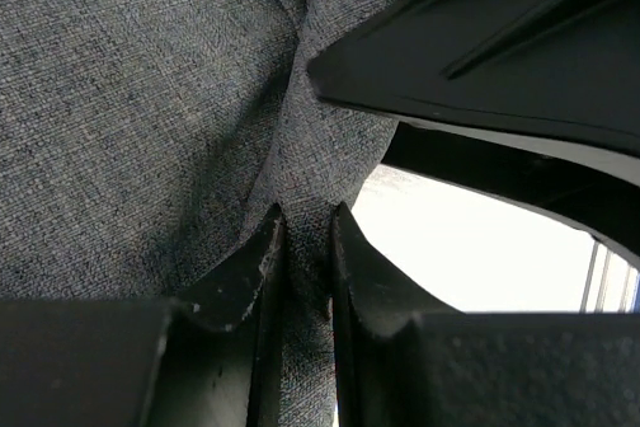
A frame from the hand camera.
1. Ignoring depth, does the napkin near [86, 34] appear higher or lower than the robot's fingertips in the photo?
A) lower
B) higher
B) higher
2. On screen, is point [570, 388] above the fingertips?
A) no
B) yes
A) no
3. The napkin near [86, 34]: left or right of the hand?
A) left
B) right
A) left
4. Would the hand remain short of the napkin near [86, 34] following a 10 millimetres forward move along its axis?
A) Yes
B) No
A) Yes
